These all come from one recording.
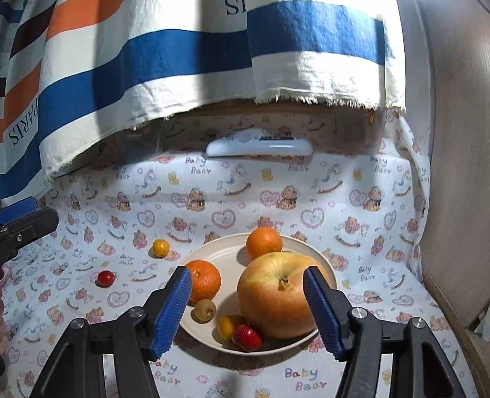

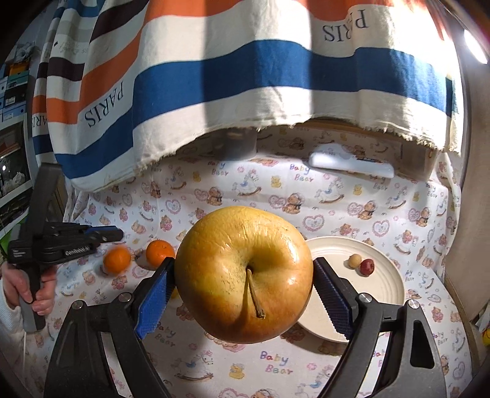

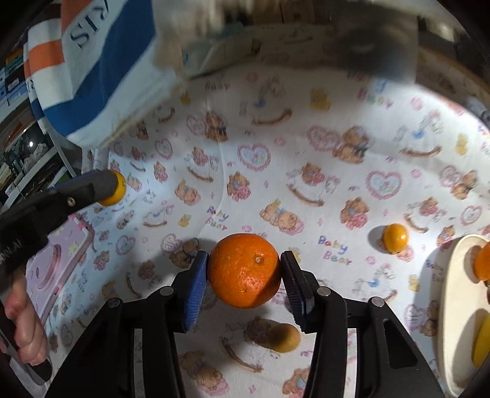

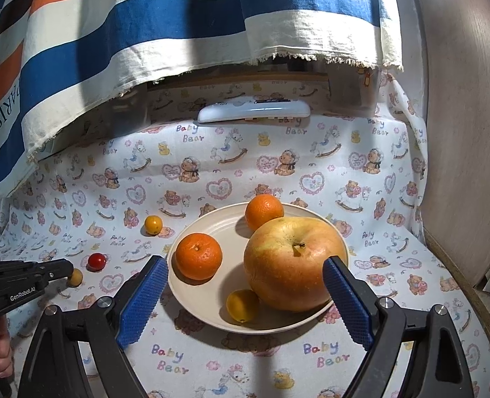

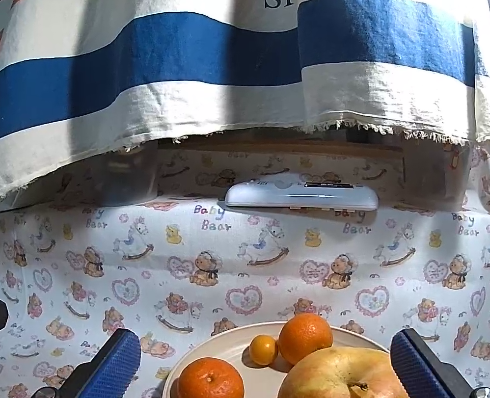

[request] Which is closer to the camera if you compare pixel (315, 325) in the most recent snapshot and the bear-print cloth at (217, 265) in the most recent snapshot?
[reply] Pixel (315, 325) in the most recent snapshot is closest.
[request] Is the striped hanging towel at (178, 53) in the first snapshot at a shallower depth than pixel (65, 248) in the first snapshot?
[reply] yes
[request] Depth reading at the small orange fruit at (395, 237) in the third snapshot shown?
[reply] It's about 132 mm away.
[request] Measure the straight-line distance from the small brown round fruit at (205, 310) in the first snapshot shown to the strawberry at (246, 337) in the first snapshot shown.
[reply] Around 69 mm.
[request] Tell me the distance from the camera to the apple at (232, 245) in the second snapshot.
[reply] Looks like 89 mm.
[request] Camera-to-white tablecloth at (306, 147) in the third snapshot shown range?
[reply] Roughly 153 mm.
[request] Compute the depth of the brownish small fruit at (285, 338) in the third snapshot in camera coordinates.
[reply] Maybe 102 mm.
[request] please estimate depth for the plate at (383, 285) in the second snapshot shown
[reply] Estimated at 208 mm.
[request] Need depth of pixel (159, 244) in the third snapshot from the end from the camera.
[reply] That's 199 mm.
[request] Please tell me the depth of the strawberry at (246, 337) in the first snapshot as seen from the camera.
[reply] The strawberry at (246, 337) in the first snapshot sits about 149 mm away.
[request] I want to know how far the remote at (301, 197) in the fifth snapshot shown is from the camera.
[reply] 262 mm or so.
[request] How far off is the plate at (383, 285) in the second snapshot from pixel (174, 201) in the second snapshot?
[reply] Approximately 395 mm.
